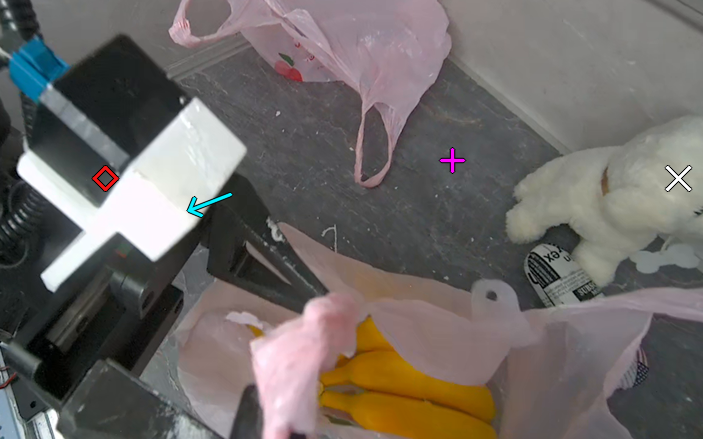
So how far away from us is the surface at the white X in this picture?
44.2 cm
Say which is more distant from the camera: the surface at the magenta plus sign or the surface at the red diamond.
the surface at the magenta plus sign
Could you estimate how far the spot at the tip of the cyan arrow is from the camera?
9.2 cm
